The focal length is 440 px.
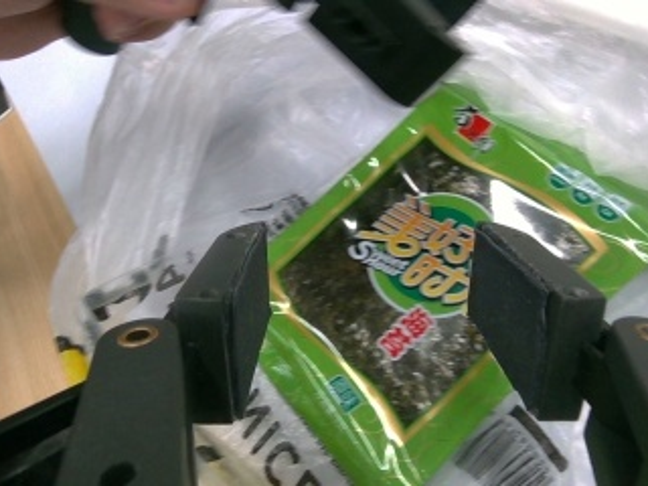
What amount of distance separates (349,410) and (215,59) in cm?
23.0

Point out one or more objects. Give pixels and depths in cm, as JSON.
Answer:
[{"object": "packet", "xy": [424, 294], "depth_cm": 16.0}]

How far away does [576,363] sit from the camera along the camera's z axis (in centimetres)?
6.5

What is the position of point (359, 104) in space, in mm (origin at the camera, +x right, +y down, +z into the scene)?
(19, -72, 227)

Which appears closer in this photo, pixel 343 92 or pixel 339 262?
pixel 339 262

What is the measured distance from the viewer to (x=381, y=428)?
14.4cm

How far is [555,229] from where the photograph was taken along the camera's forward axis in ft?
0.49

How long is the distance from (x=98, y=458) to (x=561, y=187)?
0.517 feet

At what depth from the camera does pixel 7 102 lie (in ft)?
1.29

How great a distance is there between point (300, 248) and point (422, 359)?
0.221 ft

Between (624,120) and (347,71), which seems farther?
(347,71)

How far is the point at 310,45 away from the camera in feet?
0.86

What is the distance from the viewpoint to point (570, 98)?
18.0 centimetres

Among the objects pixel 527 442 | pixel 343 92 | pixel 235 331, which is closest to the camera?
pixel 235 331

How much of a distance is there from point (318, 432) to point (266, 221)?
0.306 feet

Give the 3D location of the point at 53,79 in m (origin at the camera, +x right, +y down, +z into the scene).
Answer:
(-0.216, -0.131, 0.361)

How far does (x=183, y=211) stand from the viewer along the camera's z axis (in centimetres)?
23.4

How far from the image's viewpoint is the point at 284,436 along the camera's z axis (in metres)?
0.17
